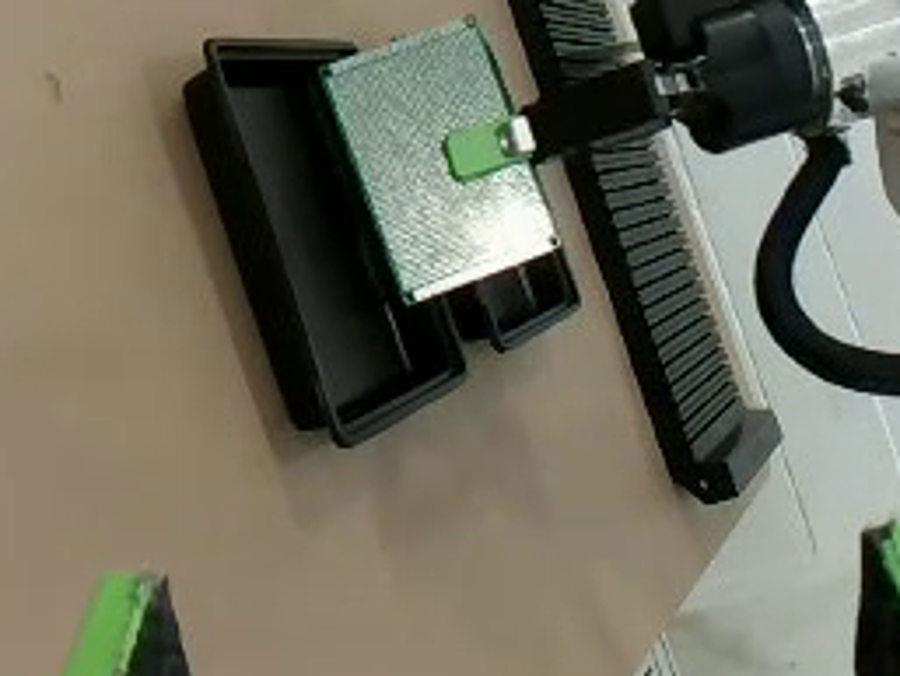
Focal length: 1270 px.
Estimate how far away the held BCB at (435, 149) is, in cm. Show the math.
Physical size ≈ 11.8 cm
Edge pixels: (398, 38), (479, 277)
Size in pixels = √((479 − 398)² + (277 − 38)²) = 252 px
Distance = focal length × physical size / size in pixels = 1270 × 11.8 / 252 = 59.5 cm
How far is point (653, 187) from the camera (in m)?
1.078
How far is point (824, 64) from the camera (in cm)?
59.6
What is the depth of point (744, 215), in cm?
217.3
